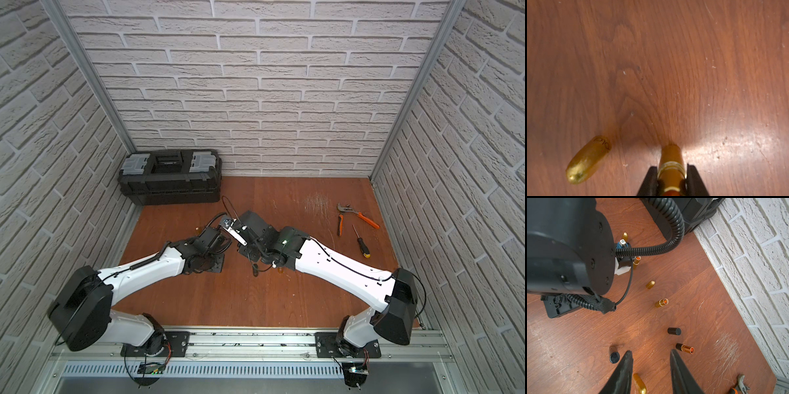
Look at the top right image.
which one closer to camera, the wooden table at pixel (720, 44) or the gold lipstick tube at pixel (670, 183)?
the gold lipstick tube
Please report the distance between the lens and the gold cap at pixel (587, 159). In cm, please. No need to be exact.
I'd say 11 cm.
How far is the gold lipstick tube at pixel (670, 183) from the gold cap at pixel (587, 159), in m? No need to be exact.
That's roughly 0.07 m.
